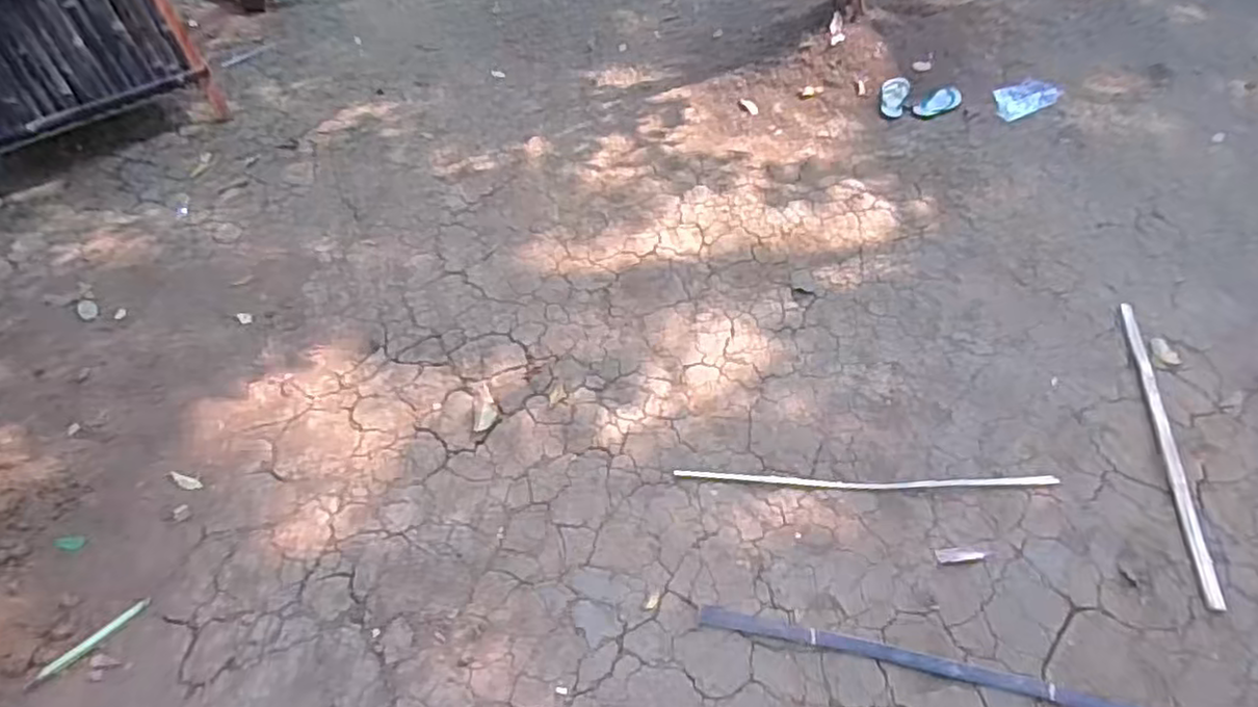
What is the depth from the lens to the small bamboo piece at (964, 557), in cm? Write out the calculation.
Edge pixels: (935, 558), (988, 553)
Actual span across the view ≈ 11.5 cm
Span in pixels = sqrt((988 - 935)^2 + (558 - 553)^2) = 53 px
Focal length ≈ 700 px
Distance = focal length * actual span / span in pixels = 700 * 11.5 / 53 = 151.9 cm
